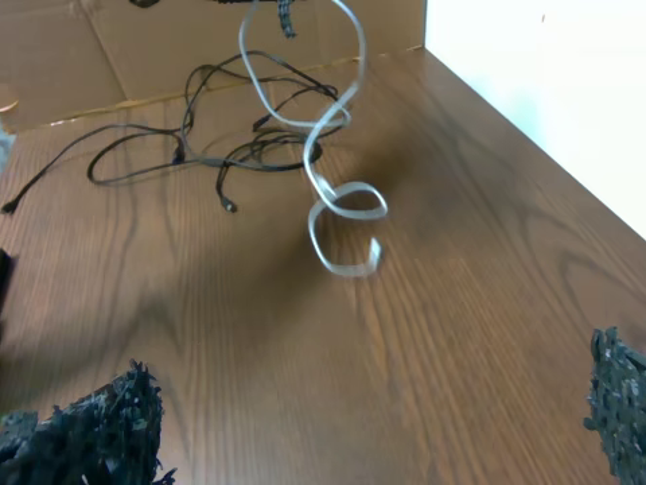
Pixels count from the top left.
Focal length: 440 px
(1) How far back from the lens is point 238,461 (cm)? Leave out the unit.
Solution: 37.4
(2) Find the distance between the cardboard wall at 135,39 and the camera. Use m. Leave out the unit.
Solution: 0.778
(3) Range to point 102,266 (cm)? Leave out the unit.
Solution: 56.2
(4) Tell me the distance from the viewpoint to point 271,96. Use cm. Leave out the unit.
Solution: 82.1
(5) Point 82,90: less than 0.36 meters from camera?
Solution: no
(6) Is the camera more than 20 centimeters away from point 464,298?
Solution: yes
